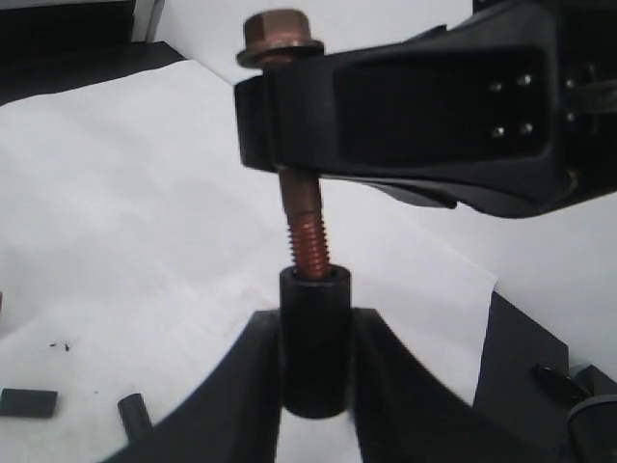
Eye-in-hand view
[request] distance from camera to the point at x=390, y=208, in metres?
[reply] 0.701 metres
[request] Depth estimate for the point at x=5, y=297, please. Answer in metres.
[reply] 0.368 metres
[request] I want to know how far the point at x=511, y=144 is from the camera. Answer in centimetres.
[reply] 9.3 centimetres
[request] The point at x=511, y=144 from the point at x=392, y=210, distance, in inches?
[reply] 24.2 inches
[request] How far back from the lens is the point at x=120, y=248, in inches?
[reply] 17.5 inches
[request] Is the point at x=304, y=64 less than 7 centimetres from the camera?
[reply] nope
